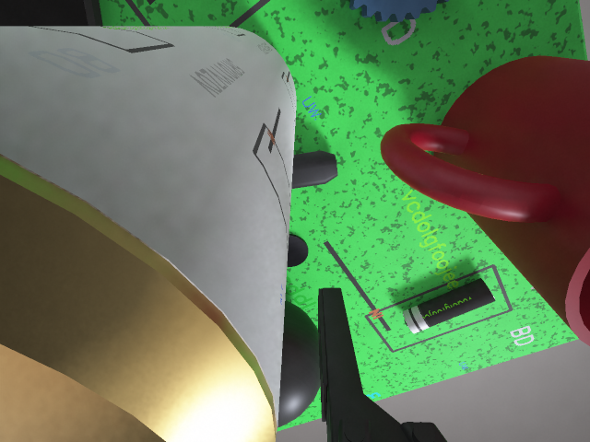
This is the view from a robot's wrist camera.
Say the depth of the battery at column 448, row 306.
(1) 18 cm
(2) 45 cm
(3) 29 cm
(1)
Say the depth of the mug at column 522, row 144.
(1) 33 cm
(2) 17 cm
(3) 9 cm
(3)
Say the depth of the plug at column 313, row 168.
(1) 14 cm
(2) 7 cm
(3) 29 cm
(1)
Say the depth of the coin at column 296, row 250.
(1) 9 cm
(2) 33 cm
(3) 18 cm
(3)
